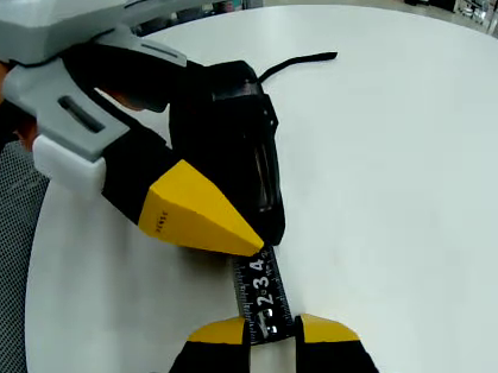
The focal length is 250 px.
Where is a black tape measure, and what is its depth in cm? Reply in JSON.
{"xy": [260, 294], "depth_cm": 11.2}
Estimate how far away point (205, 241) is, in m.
0.095
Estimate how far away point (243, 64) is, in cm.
10.8
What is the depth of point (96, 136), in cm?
7.4
